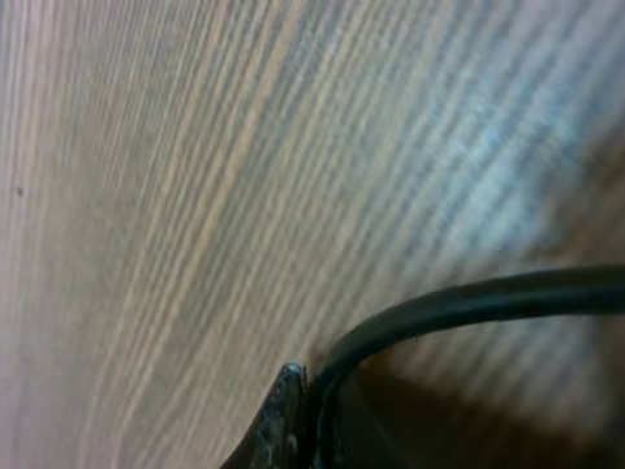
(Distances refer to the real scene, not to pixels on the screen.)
- spatial distance pixel 344,218 to pixel 80,292: 12.9 cm
- depth to pixel 17,117: 19.5 cm
- nearer of pixel 65,99 and pixel 621,100: pixel 621,100
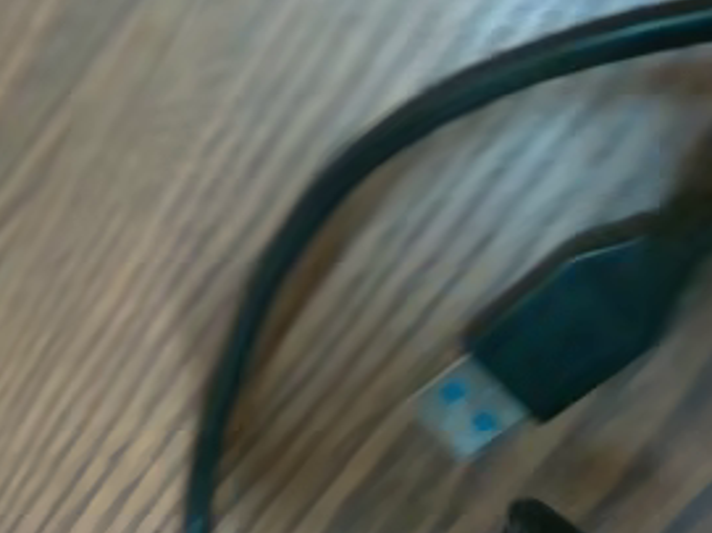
- spatial distance pixel 211,111 to pixel 9,66: 4.6 cm
- depth to pixel 9,66: 15.6 cm
- nearer of pixel 101,410 and pixel 645,279: pixel 645,279
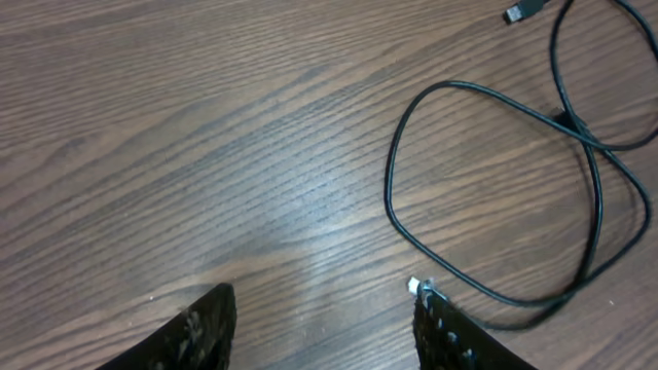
- spatial distance pixel 448,66 to pixel 548,178: 12.6 cm
- depth to pixel 503,221: 26.4 cm
- nearer of pixel 448,66 and pixel 62,242: pixel 62,242
